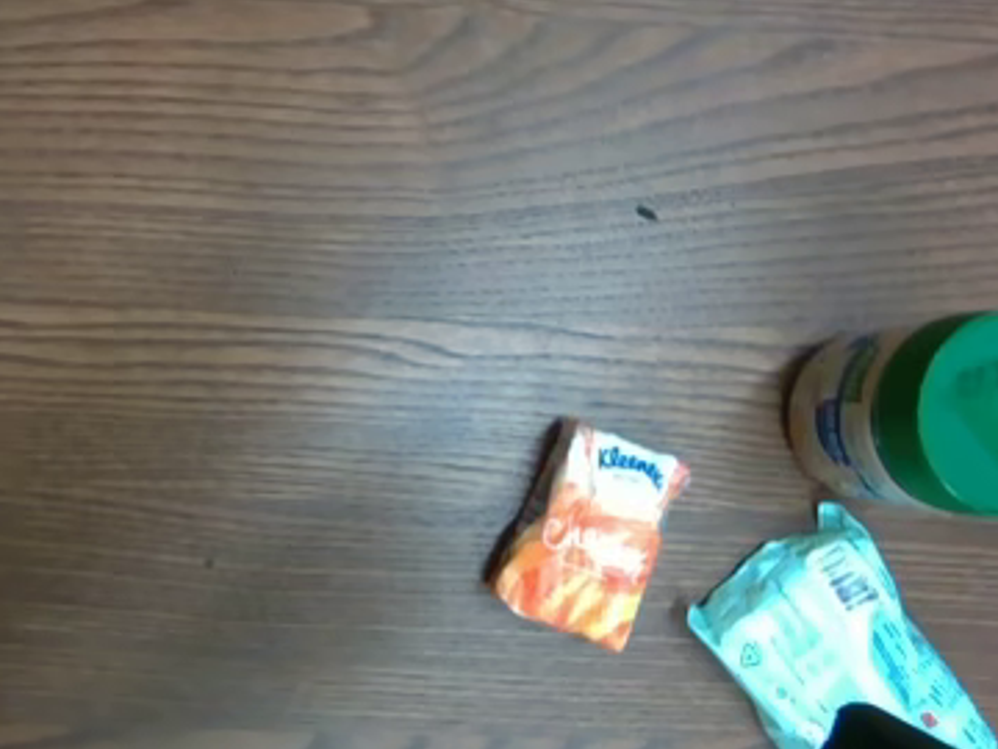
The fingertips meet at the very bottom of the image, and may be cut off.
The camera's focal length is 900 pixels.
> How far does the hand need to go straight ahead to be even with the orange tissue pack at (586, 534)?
That'd be 20.5 cm.
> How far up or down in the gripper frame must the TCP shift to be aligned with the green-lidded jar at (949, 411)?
The up/down move of the end effector in its own frame that lines it up with the green-lidded jar at (949, 411) is 4.6 cm down.
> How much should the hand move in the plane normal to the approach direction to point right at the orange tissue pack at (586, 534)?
The gripper should go 7.4 cm to the right and 10.7 cm down.
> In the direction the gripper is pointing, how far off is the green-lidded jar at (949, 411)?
18.0 cm.
